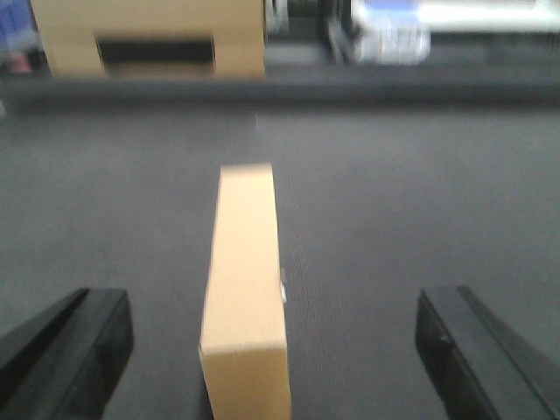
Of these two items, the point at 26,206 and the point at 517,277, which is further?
the point at 26,206

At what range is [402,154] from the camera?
30.43 inches

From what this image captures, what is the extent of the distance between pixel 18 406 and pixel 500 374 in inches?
3.51

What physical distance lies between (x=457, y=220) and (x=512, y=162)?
22.1cm

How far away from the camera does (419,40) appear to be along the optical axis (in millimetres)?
1108

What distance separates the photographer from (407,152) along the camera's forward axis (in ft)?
2.554

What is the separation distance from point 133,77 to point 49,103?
191 millimetres

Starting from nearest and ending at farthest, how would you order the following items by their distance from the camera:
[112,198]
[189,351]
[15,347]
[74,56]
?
[15,347] < [189,351] < [112,198] < [74,56]

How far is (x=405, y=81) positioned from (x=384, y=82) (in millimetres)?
46

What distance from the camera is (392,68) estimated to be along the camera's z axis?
99.0 centimetres

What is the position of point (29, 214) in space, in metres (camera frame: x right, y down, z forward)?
(-0.349, 0.035, 0.630)

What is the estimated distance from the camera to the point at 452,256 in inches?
21.68

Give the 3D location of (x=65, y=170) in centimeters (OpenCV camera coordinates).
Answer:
(-34.5, -3.4, 73.0)

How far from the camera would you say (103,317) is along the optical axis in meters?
0.107

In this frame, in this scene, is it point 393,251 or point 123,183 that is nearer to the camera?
point 393,251

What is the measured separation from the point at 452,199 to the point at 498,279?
170 millimetres

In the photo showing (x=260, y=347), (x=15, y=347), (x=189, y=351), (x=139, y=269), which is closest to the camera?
(x=15, y=347)

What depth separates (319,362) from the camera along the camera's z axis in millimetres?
412

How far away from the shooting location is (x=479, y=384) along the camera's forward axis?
0.269ft

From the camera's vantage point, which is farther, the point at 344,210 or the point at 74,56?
the point at 74,56

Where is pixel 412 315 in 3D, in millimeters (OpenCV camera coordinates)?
(153, 135, 470)

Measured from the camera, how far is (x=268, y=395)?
0.981ft

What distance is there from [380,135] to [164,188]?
421mm
